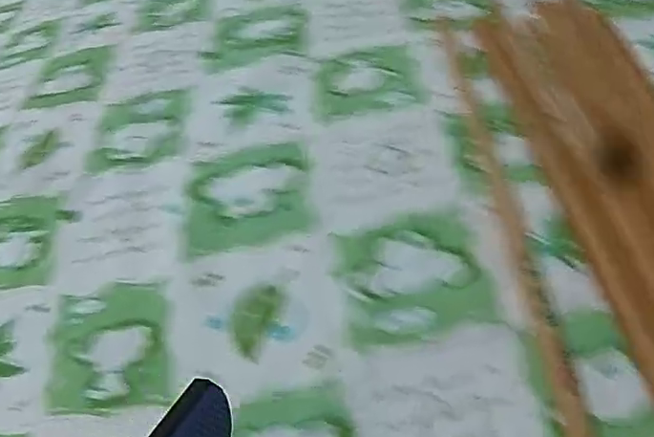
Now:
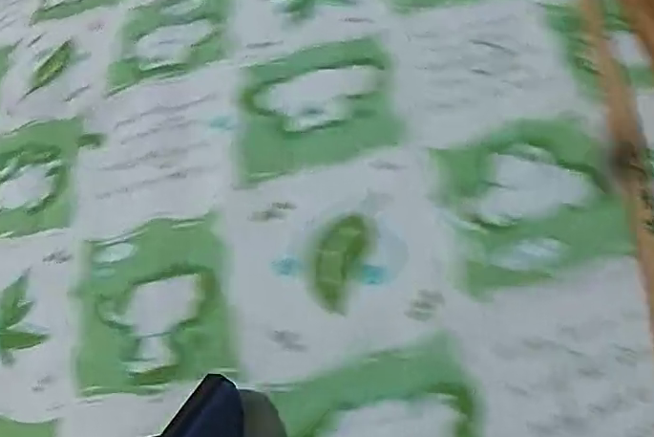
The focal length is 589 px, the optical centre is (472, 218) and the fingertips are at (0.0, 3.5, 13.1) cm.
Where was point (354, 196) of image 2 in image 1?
[270, 271]
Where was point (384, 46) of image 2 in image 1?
[306, 150]
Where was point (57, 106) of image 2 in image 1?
[42, 184]
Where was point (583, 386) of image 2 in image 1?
[443, 425]
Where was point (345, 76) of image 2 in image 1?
[272, 174]
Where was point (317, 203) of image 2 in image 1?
[242, 275]
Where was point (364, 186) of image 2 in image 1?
[278, 264]
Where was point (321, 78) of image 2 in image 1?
[253, 175]
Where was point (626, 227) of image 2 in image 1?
[491, 299]
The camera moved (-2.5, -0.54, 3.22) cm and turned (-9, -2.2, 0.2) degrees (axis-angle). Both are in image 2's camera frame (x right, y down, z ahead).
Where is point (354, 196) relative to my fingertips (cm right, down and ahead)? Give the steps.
Same point in image 1: (270, 271)
Lens distortion: too large to triangulate
Depth ≈ 13.9 cm
Right of the camera = (x - centre x) · depth / focal length = (354 - 472) · 13.9 / 589 = -2.8 cm
Down from the camera = (y - centre y) · depth / focal length = (196 - 218) · 13.9 / 589 = -0.5 cm
From the fingertips = (right, down, depth) - fingertips = (-2.8, -0.5, 13.9) - (0.0, 3.5, 13.1) = (-2.8, -4.0, 0.8) cm
Between the fingers? no
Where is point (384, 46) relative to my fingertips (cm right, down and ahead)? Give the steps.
Same point in image 1: (306, 150)
Lens distortion: small
Corrected for the turn = (306, 150) rotated by (9, 2.2, -0.2) degrees = (325, 55)
Disparity in x = 325 - 384 = -59 px
Pixels from centre = 325 - 472 = -147 px
Depth = (focal length · move right - pixels from centre · move ahead) / disparity = (589 · (-2.5) - (-147) · 3.22) / (-59) = (-1472.5 - (-473.34)) / (-59) = -999.16 / (-59) = 16.9 cm
Right of the camera ≈ -2.6 cm
Down from the camera ≈ -5.1 cm
From the fingertips = (right, down, depth) - fingertips = (-2.6, -5.1, 16.9) - (0.0, 3.5, 13.1) = (-2.6, -8.6, 3.8) cm
Between the fingers? no
